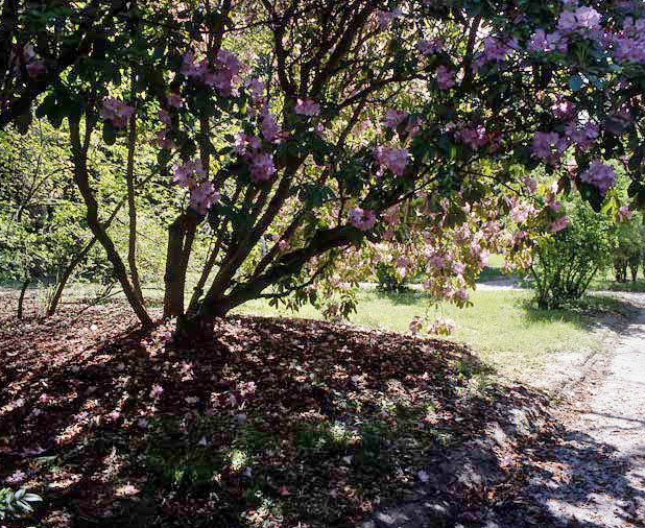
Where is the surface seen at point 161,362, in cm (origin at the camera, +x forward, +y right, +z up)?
(474, -141, -86)

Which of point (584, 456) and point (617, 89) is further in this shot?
point (584, 456)

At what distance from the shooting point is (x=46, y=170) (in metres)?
7.07

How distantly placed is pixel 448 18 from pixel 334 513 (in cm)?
301

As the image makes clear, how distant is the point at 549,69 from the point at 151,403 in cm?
336

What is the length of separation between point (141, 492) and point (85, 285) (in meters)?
12.0

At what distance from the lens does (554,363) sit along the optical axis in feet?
23.5

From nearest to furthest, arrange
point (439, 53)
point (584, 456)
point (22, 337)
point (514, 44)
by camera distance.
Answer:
1. point (514, 44)
2. point (439, 53)
3. point (584, 456)
4. point (22, 337)

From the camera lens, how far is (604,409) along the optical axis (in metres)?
5.49

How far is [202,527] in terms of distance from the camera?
2.64 meters

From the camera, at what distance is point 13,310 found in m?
8.38

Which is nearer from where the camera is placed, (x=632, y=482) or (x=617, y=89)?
(x=617, y=89)

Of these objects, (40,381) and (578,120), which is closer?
(578,120)

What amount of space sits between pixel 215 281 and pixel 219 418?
1.73 meters

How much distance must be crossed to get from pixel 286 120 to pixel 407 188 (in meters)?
0.83

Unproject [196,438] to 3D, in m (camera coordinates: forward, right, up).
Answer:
(3.50, -0.81, -1.13)

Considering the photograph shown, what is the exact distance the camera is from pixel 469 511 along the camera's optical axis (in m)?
3.16

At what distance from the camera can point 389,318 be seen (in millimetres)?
10412

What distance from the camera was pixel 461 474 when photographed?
3499 millimetres

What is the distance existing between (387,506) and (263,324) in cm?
379

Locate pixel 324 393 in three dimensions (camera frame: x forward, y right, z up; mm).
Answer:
(4517, 13, -1086)

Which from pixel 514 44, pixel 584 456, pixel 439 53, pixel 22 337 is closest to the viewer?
pixel 514 44

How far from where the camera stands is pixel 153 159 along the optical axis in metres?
6.62
